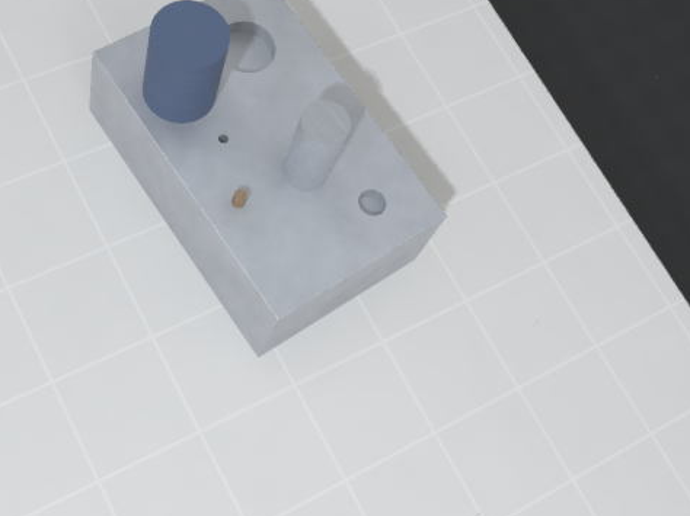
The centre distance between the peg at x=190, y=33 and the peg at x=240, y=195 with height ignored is 7 cm.
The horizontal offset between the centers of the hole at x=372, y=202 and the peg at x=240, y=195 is 7 cm.
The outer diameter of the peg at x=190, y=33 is 4 cm.
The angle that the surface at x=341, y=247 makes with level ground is 0 degrees.
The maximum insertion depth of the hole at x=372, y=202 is 1 cm.
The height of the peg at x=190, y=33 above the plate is 6 cm.
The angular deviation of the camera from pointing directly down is 25 degrees.
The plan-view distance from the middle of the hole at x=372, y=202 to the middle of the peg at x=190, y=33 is 12 cm.
